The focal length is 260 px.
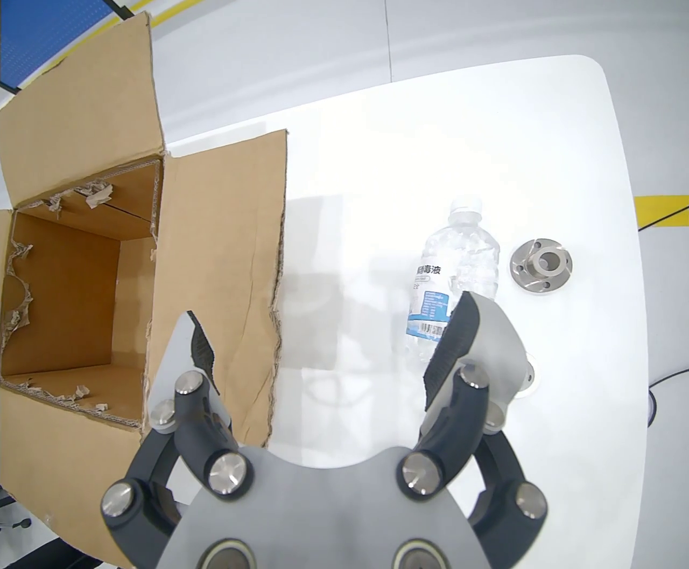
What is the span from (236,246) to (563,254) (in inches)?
12.28

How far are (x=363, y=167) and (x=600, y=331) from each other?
0.318m

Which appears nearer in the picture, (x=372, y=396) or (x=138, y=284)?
(x=372, y=396)

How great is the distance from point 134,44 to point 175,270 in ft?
0.664

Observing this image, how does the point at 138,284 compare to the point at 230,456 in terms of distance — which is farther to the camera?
the point at 138,284

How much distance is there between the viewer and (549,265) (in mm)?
250

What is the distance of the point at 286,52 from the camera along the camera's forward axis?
47.17 inches

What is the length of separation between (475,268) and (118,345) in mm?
527

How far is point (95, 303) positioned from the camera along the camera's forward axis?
39.3 centimetres

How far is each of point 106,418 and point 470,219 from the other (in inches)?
15.25

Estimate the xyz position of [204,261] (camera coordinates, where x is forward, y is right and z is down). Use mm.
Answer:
(198, -100, -19)

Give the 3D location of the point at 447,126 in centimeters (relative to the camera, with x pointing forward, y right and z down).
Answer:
(30.7, 14.0, -19.8)

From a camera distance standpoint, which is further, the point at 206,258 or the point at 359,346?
the point at 359,346

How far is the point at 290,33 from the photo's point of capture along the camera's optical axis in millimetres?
1206

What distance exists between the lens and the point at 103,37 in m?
0.208

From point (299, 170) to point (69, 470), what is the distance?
408 millimetres

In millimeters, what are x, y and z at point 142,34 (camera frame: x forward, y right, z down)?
(196, -161, -215)

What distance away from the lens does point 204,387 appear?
0.255ft

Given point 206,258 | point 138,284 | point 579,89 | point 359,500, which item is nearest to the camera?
point 359,500

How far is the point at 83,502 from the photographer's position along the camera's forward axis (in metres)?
0.211

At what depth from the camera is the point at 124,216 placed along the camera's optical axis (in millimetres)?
331

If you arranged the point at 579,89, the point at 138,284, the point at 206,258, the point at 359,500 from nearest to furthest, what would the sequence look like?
1. the point at 359,500
2. the point at 206,258
3. the point at 579,89
4. the point at 138,284

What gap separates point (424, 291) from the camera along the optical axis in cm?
25.3
